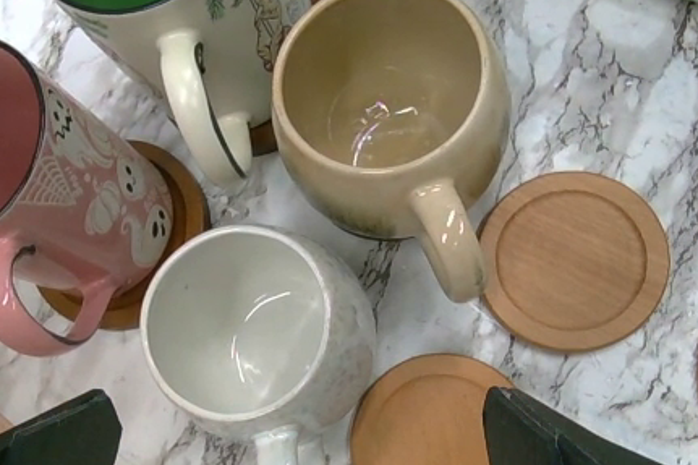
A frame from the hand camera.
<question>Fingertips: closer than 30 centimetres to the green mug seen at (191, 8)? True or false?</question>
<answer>True</answer>
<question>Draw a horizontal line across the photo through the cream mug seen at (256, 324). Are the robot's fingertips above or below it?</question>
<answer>Below</answer>
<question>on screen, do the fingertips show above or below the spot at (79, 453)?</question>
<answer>Above</answer>
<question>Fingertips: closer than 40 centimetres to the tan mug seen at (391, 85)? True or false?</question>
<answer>True</answer>
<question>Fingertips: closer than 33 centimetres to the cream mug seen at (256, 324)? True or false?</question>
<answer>True</answer>
